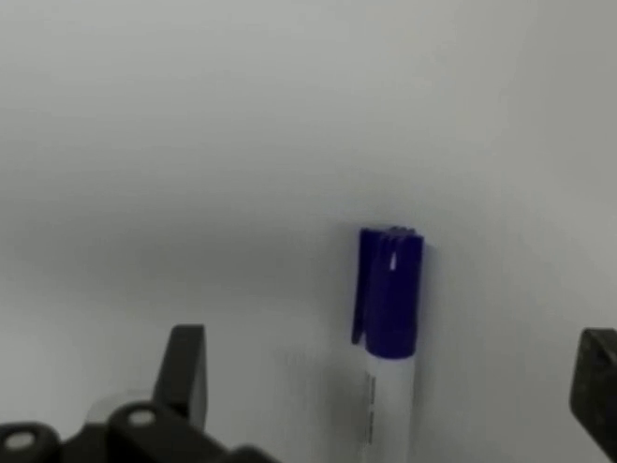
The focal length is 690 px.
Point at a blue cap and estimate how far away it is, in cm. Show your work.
Location: (384, 311)
Edges: (382, 357), (392, 228)
Span in the image = √((392 − 382)² + (357 − 228)²) = 129 px
Real span ≈ 3.9 cm
Distance = focal length × real span / span in the image = 690 × 3.9 / 129 = 20.9 cm
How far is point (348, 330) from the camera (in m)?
0.22
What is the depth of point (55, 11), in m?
0.19
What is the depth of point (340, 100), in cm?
19.5
